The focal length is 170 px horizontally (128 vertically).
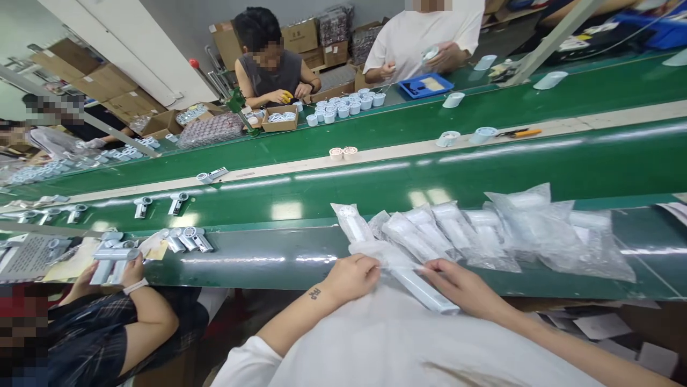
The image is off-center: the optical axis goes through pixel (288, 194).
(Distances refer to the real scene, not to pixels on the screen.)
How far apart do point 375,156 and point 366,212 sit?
1.030ft

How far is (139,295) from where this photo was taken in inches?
23.29

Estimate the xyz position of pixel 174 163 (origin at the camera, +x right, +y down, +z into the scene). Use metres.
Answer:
(-0.822, -0.295, 1.220)

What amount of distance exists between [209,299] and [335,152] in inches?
41.27

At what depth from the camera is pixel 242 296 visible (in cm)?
119.5

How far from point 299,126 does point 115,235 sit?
124.5cm

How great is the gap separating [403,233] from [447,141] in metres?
0.533

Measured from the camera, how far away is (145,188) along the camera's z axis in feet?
3.436

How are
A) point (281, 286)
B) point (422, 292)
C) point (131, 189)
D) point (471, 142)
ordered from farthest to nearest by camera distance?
1. point (131, 189)
2. point (471, 142)
3. point (281, 286)
4. point (422, 292)

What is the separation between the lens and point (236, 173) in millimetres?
883

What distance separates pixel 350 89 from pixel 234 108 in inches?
54.48

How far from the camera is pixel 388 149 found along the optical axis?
712mm

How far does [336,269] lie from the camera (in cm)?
32.9

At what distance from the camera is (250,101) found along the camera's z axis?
1.155 metres

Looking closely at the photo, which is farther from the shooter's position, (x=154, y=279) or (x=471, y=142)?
(x=154, y=279)

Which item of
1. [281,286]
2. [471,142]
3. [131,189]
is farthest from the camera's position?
[131,189]

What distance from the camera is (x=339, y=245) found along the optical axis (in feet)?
1.896

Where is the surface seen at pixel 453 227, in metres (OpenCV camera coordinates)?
(0.460, 0.119, 0.471)

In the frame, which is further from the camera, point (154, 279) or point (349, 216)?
point (154, 279)

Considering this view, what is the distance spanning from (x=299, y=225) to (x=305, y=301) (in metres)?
0.367

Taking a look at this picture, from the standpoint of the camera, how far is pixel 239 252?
660 mm

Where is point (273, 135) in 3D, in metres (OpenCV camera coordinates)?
(-0.084, -0.455, 0.984)

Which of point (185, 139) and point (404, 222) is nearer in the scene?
point (404, 222)
